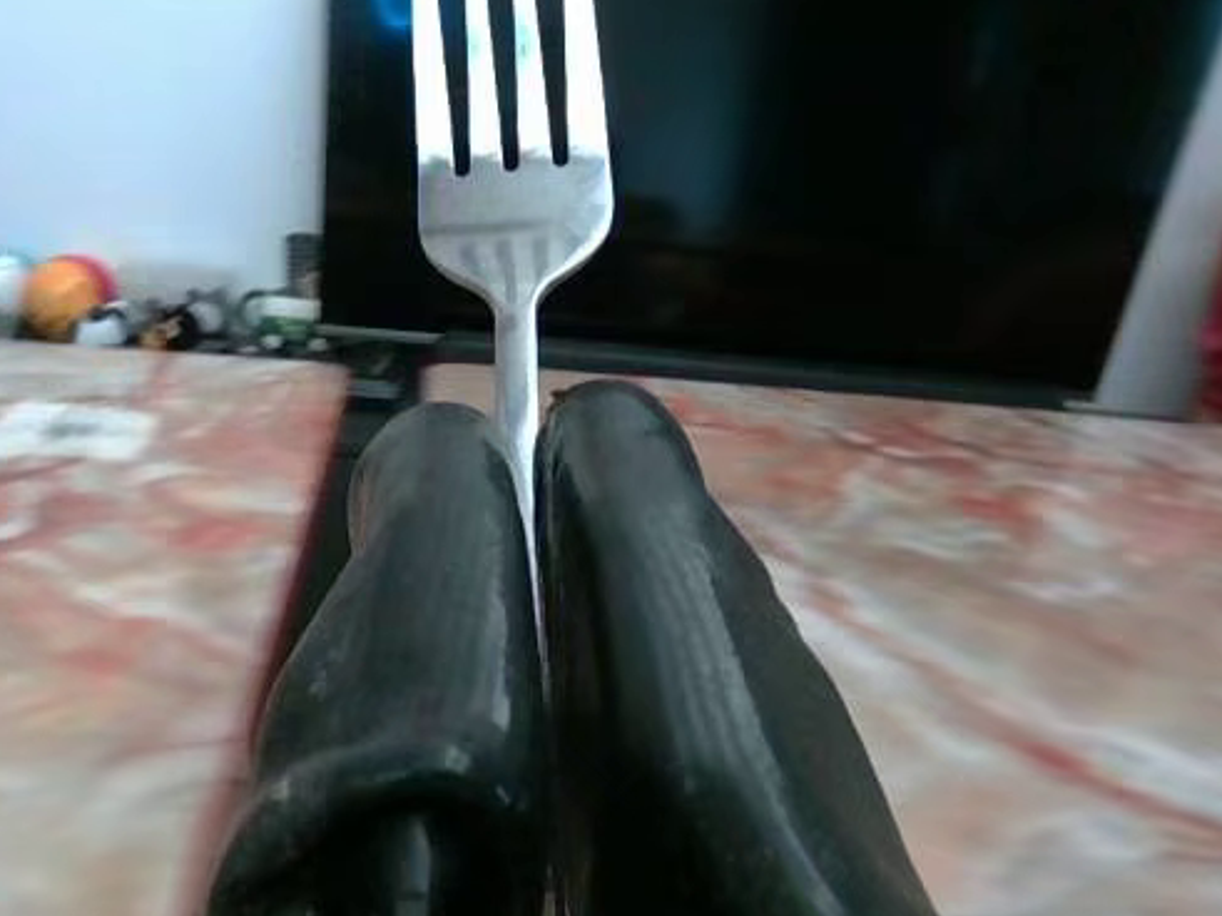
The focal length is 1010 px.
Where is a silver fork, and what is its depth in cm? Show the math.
Pixel: (503, 232)
Endpoints: (424, 242), (604, 237)
Apparent span = √((604 - 424)² + (242 - 237)²) = 180 px
Actual span ≈ 2.1 cm
Depth = focal length × actual span / apparent span = 1010 × 2.1 / 180 = 11.8 cm
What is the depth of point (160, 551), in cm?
50.0
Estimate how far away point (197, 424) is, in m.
0.675
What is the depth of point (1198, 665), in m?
0.465
